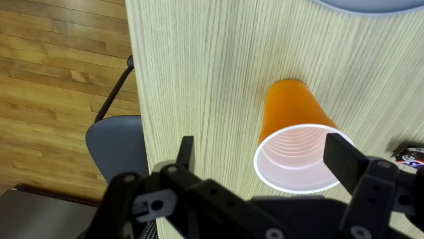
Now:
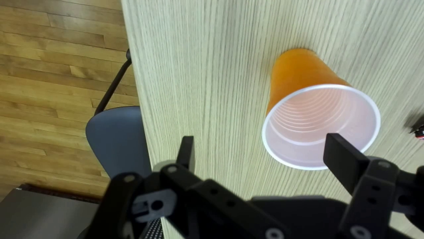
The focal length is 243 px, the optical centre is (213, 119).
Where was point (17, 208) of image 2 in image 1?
[12, 209]
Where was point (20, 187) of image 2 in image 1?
[15, 187]
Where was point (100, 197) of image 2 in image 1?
[96, 199]
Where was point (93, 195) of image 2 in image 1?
[88, 197]
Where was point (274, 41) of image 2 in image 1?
[268, 72]
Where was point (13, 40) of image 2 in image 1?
[16, 44]
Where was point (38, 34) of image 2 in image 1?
[41, 38]
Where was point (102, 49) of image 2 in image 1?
[103, 56]
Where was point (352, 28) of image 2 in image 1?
[339, 63]
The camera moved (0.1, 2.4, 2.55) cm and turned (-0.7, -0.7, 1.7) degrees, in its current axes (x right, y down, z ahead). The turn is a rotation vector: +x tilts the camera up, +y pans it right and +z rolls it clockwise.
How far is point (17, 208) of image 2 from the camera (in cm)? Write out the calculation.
In image 1: (12, 209)
Lens distortion: small
Without the rotation = (12, 209) rotated by (0.7, 0.7, -1.7) degrees = (21, 211)
Shift in x = 21 − 17 = 4 px, too small to triangulate
Estimated depth ≈ 170.6 cm
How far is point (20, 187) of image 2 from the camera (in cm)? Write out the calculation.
In image 1: (15, 187)
Lens distortion: small
Without the rotation = (15, 187) rotated by (0.7, 0.7, -1.7) degrees = (23, 189)
Shift in x = 23 − 20 = 3 px, too small to triangulate
Estimated depth ≈ 187.3 cm
